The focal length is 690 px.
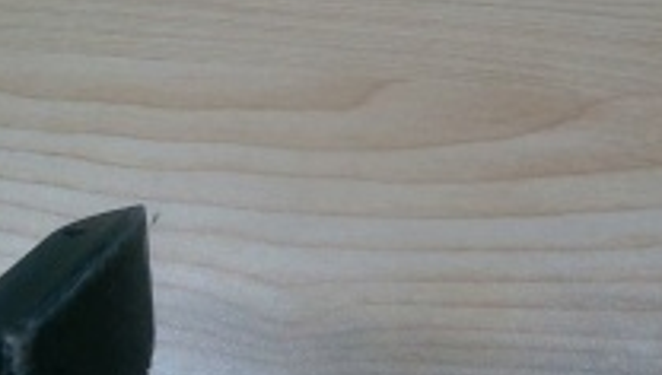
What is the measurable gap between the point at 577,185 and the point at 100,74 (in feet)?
0.426

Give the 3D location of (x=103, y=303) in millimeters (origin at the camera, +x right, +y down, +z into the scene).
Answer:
(-26, 14, 81)

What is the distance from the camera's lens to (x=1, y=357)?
0.063 metres

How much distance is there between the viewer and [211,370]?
13.1 centimetres

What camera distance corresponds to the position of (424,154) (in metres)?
0.164

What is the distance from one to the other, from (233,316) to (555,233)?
6.9 cm

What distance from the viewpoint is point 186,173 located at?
0.167 m

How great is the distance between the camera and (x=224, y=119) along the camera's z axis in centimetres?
17.8

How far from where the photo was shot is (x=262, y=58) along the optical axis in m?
0.193

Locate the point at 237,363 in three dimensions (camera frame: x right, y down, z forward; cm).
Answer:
(-1.8, 3.4, 13.2)

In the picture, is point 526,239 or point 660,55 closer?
point 526,239

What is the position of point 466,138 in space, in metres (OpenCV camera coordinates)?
(0.033, -0.012, 0.166)

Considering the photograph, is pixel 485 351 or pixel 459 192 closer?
pixel 485 351

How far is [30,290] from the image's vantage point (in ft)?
0.236

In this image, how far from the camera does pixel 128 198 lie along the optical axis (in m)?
0.162

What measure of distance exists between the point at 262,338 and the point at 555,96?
0.095 m

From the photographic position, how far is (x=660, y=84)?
0.569 ft

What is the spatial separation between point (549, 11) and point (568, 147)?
5.5 centimetres

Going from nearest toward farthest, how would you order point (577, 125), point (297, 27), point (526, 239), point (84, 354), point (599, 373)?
point (84, 354) → point (599, 373) → point (526, 239) → point (577, 125) → point (297, 27)

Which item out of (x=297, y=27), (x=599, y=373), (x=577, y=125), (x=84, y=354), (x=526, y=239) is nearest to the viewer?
(x=84, y=354)

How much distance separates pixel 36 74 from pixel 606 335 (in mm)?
163

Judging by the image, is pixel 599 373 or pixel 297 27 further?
pixel 297 27

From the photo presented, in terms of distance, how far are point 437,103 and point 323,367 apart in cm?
7.7
